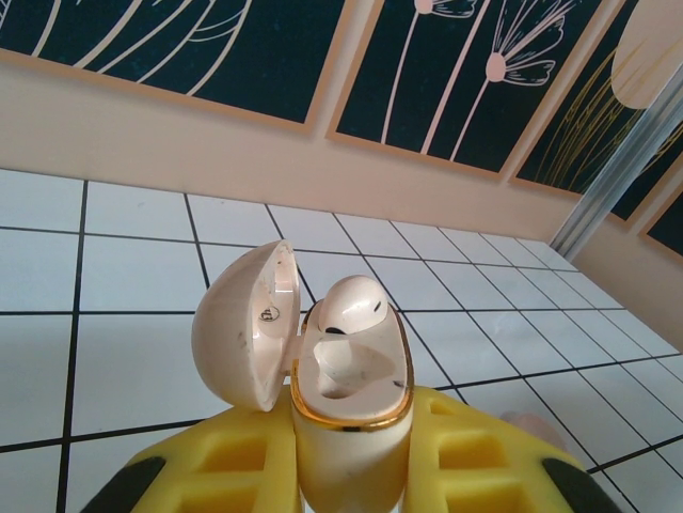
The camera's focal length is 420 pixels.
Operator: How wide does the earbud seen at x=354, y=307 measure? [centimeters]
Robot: 1.4 cm
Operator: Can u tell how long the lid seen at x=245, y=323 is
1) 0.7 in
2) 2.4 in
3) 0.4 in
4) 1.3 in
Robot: 4)
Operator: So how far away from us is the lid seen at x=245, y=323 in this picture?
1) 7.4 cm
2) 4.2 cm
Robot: 1)
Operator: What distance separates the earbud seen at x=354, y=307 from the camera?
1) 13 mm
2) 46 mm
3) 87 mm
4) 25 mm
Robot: 3)
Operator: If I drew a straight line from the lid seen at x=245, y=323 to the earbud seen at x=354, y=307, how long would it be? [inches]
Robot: 0.9 in
